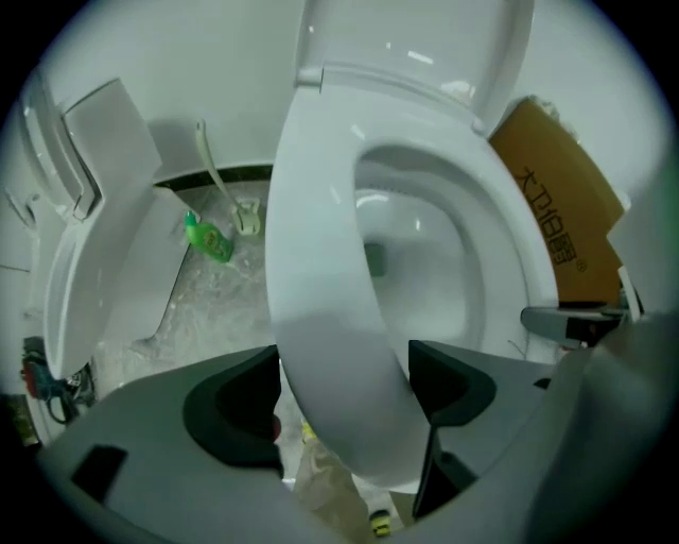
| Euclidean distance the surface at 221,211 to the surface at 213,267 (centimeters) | 24 |
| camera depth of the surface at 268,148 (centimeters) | 49 |
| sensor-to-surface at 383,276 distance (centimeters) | 38 |
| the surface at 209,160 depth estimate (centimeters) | 24 |
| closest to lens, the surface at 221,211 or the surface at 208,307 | surface at 208,307 |
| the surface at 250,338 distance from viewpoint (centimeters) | 44 |
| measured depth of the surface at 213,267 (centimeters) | 49 |
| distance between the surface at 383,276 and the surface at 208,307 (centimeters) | 56 |
